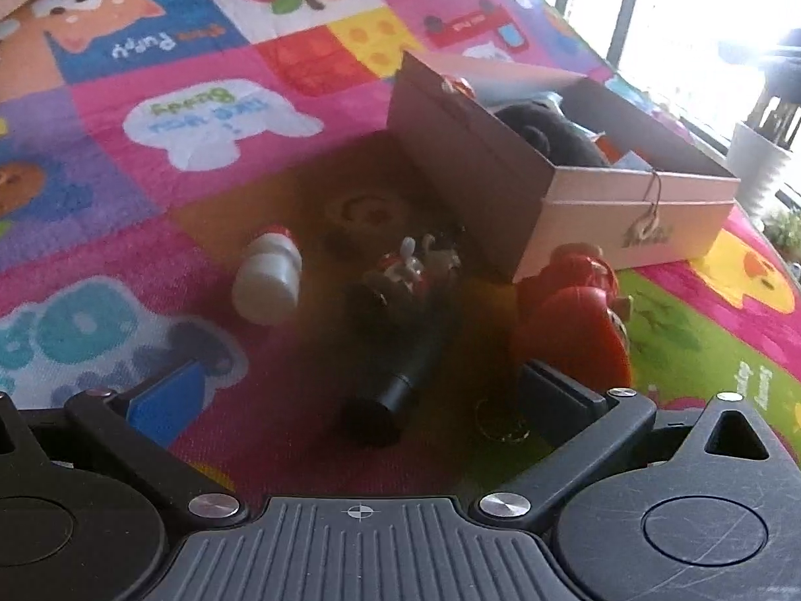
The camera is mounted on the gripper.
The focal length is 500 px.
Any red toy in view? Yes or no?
Yes.
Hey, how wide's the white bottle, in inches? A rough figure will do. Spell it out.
One inch.
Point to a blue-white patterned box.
Not visible.
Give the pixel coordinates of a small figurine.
x=410, y=269
